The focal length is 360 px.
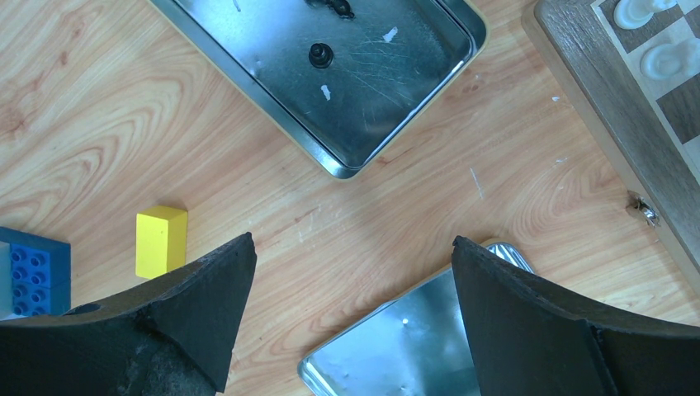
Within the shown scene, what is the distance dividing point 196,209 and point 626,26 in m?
0.296

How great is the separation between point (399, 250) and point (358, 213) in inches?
1.59

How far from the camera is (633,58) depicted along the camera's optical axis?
19.2 centimetres

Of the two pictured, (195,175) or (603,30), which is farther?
(195,175)

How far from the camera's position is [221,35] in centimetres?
23.6

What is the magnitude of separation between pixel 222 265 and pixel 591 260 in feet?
0.809

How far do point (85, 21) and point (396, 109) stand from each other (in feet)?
0.741

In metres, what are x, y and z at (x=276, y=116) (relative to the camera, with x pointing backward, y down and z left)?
(-0.206, -0.049, 0.046)

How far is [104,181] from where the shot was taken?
0.904ft

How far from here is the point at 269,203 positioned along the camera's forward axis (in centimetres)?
26.4

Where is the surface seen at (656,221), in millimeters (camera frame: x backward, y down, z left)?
(-221, 13, -188)

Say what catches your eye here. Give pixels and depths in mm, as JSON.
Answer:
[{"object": "board", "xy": [612, 108], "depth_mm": 200}, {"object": "blue block", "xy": [33, 281], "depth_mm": 280}, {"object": "yellow block", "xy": [160, 239], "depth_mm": 254}, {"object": "silver tin", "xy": [273, 82], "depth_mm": 239}]

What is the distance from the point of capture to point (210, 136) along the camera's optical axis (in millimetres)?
257

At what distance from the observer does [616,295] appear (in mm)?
250

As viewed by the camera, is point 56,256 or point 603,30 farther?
point 56,256

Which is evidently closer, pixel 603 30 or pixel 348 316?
pixel 603 30

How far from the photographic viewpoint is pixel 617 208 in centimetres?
23.6

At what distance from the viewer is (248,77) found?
9.07 inches
